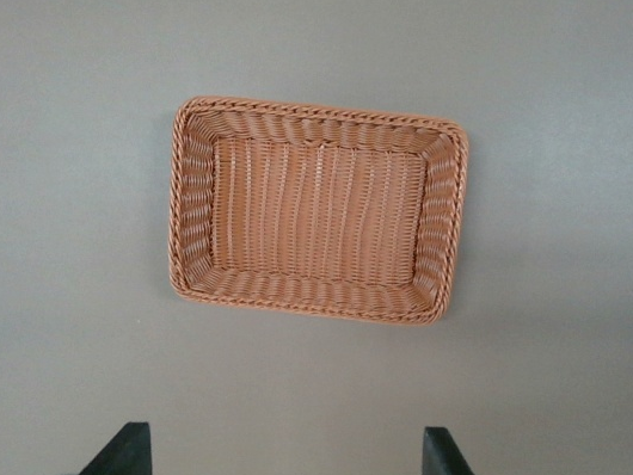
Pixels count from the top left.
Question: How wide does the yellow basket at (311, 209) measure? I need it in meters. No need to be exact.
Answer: Maybe 0.24 m.

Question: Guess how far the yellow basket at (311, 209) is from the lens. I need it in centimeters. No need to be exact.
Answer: Close to 60 cm.

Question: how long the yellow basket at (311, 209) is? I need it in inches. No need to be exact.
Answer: 14 in or so.

